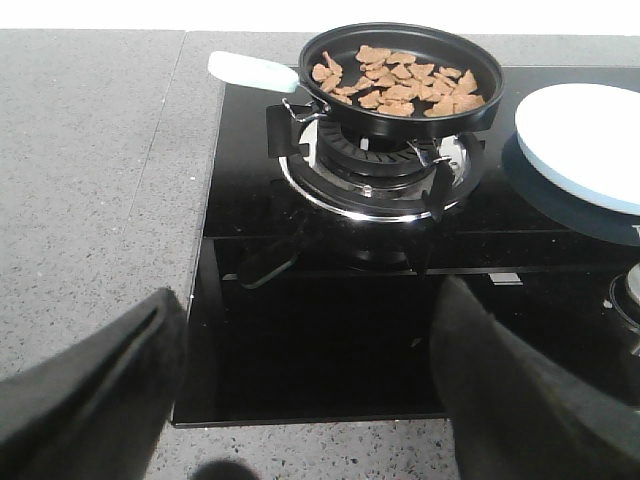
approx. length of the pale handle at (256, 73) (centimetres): 6
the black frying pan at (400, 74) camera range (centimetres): 41
